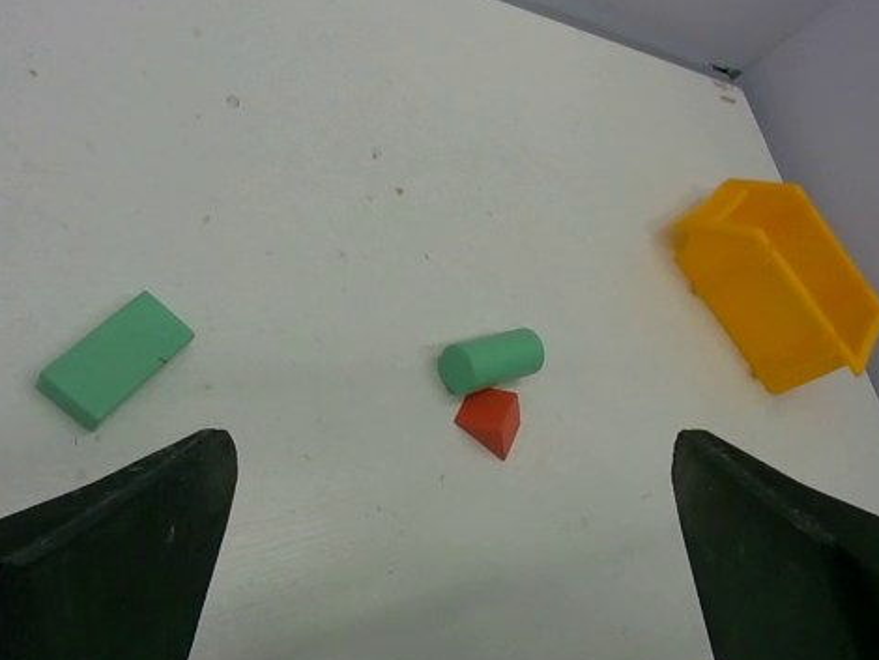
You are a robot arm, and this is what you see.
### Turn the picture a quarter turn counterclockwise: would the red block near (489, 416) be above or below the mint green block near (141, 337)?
Above

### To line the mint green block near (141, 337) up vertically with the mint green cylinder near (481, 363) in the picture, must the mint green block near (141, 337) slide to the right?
Yes

